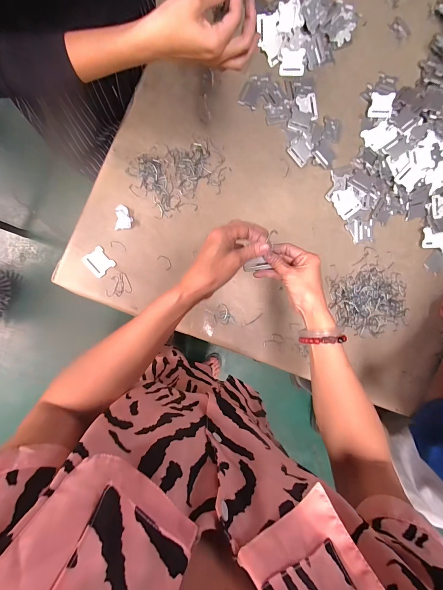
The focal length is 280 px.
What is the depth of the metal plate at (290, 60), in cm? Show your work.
Opposite edges: (286, 47), (286, 76)
Real span: about 6.2 cm
Span in pixels = 76 - 47 = 29 px
Distance = focal length * real span / span in pixels = 280 * 6.2 / 29 = 59.9 cm
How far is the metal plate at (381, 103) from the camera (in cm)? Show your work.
Opposite edges: (367, 117), (395, 93)
Real span: about 8.2 cm
Span in pixels = sqrt((395 - 367)^2 + (117 - 93)^2) = 37 px
Distance = focal length * real span / span in pixels = 280 * 8.2 / 37 = 62.1 cm
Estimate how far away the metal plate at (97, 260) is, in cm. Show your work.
Opposite edges: (86, 254), (104, 275)
Real span: about 5.5 cm
Span in pixels = sqrt((104 - 86)^2 + (275 - 254)^2) = 28 px
Distance = focal length * real span / span in pixels = 280 * 5.5 / 28 = 55.0 cm
